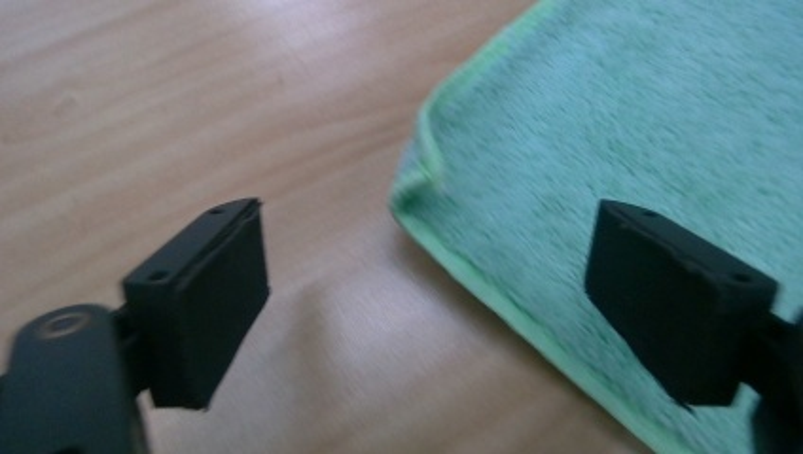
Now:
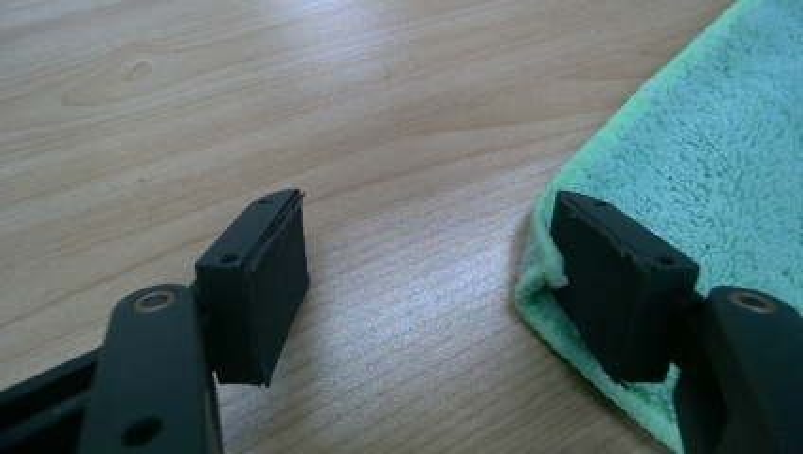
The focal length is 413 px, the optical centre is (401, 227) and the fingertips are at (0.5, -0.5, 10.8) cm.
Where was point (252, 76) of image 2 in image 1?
[166, 97]
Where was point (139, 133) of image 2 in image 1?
[70, 158]
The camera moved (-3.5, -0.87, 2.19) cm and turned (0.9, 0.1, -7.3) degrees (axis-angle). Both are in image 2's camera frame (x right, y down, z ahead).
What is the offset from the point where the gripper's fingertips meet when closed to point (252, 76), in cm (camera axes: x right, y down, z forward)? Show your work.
In image 1: (166, 97)
Lens distortion: small
With the camera's turn undone = (166, 97) rotated by (-0.9, -0.1, 7.3) degrees = (184, 75)
Parallax in x = 184 - 252 = -68 px
Pixels from centre = 184 - 401 = -217 px
Depth = (focal length * move right - pixels from centre * move ahead) / parallax = (413 * (-3.5) - (-217) * 2.19) / (-68) = (-1445.5 - (-475.23)) / (-68) = -970.27 / (-68) = 14.3 cm
Right of the camera = (x - centre x) * depth / focal length = (252 - 401) * 14.3 / 413 = -5.2 cm
Down from the camera = (y - centre y) * depth / focal length = (76 - 227) * 14.3 / 413 = -5.2 cm
From the fingertips = (right, down, depth) - fingertips = (-5.2, -5.2, 14.3) - (0.5, -0.5, 10.8) = (-5.7, -4.7, 3.5) cm
Is that point where the fingertips would close? no
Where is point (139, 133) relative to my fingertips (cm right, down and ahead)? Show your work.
In image 1: (70, 158)
Lens distortion: small
With the camera's turn undone = (70, 158) rotated by (-0.9, -0.1, 7.3) degrees = (81, 123)
Parallax in x = 81 - 139 = -58 px
Pixels from centre = 81 - 401 = -320 px
Depth = (focal length * move right - pixels from centre * move ahead) / parallax = (413 * (-3.5) - (-320) * 2.19) / (-58) = (-1445.5 - (-700.8)) / (-58) = -744.7 / (-58) = 12.8 cm
Right of the camera = (x - centre x) * depth / focal length = (139 - 401) * 12.8 / 413 = -8.1 cm
Down from the camera = (y - centre y) * depth / focal length = (133 - 227) * 12.8 / 413 = -2.9 cm
From the fingertips = (right, down, depth) - fingertips = (-8.1, -2.9, 12.8) - (0.5, -0.5, 10.8) = (-8.6, -2.4, 2.0) cm
Is that point where the fingertips would close? no
